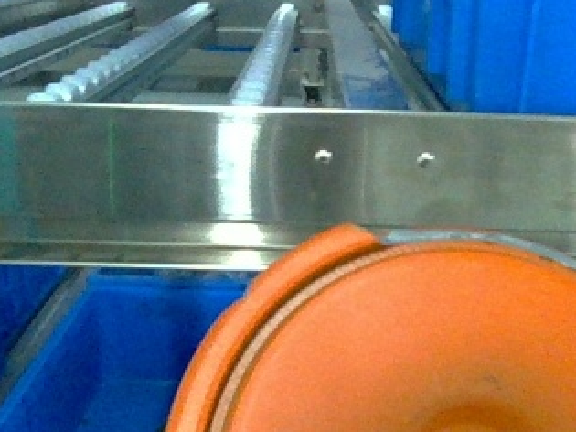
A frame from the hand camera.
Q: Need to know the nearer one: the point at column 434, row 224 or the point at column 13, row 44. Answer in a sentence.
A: Weighing the point at column 434, row 224 against the point at column 13, row 44 for camera distance, the nearer is the point at column 434, row 224.
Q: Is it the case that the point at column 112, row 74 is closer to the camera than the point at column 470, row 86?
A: No.
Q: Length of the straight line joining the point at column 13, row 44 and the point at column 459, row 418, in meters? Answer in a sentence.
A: A string stretched from the point at column 13, row 44 to the point at column 459, row 418 would measure 0.840 m.
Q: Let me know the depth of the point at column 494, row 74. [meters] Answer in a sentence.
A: Relative to the camera, the point at column 494, row 74 sits at a depth of 0.394 m.
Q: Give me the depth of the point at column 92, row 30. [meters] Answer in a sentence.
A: Measured from the camera, the point at column 92, row 30 is 1.063 m away.
